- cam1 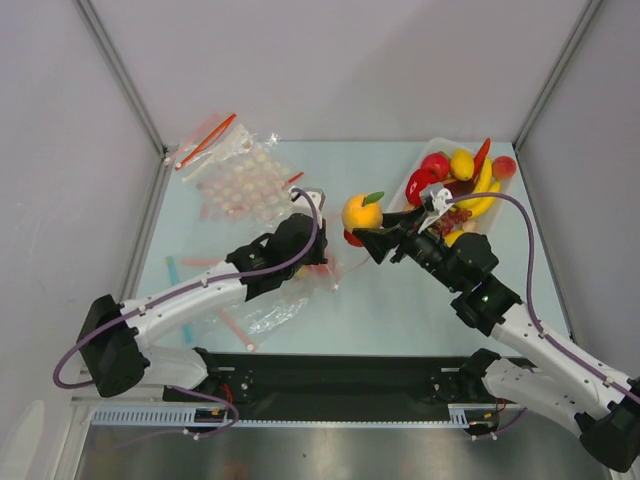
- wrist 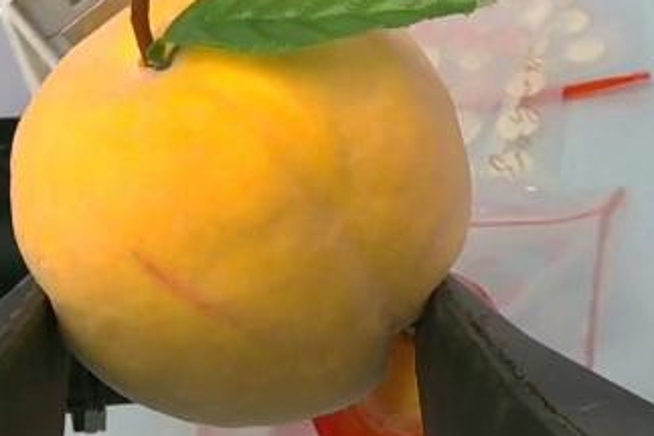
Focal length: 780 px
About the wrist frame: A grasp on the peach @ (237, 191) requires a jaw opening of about 3.0 in.
